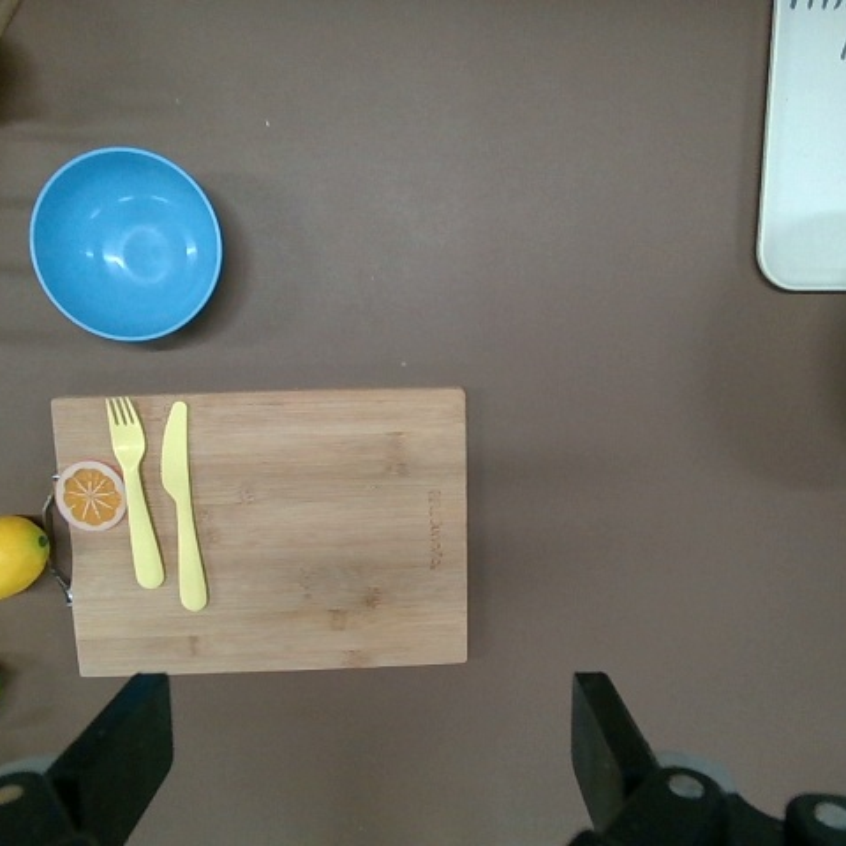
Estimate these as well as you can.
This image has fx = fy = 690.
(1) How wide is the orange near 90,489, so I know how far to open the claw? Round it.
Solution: 2 in
